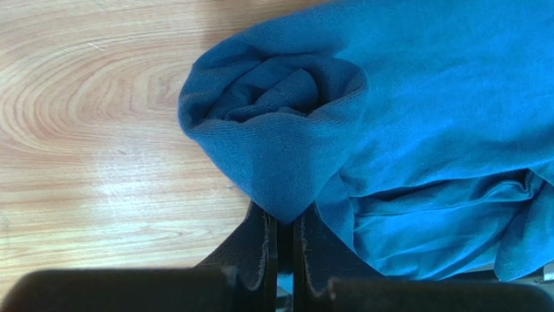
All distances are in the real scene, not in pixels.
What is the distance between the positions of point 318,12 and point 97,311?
10.7 cm

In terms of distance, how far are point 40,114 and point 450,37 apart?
0.151 meters

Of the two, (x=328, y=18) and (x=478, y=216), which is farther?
(x=478, y=216)

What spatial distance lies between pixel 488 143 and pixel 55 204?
201mm

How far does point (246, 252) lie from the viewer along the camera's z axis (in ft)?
0.275

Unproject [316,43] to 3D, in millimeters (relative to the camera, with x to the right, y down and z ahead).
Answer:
(13, -37, 123)

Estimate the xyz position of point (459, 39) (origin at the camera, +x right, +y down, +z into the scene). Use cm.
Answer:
(6.5, -4.1, 13.0)

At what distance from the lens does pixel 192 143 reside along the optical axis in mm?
159

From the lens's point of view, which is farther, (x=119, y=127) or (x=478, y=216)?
(x=478, y=216)

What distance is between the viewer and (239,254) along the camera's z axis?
0.270ft

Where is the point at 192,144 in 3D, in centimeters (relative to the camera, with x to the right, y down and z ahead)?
(-3.5, -0.5, 15.9)

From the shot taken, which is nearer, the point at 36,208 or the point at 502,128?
the point at 502,128

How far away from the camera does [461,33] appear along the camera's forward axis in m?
0.128

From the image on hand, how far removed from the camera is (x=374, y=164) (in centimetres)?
16.8

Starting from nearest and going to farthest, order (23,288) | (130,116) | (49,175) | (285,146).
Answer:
(23,288)
(285,146)
(130,116)
(49,175)

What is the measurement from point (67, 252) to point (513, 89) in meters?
0.235

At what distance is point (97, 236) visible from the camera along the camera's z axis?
0.667 feet

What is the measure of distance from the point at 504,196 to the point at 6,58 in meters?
0.219

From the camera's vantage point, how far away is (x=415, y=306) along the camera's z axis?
3.1 centimetres

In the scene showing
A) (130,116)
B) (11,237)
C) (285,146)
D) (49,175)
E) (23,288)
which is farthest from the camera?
(11,237)

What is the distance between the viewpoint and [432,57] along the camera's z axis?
0.135 metres

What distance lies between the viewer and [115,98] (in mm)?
139

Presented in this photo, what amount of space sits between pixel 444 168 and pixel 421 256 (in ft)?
0.247
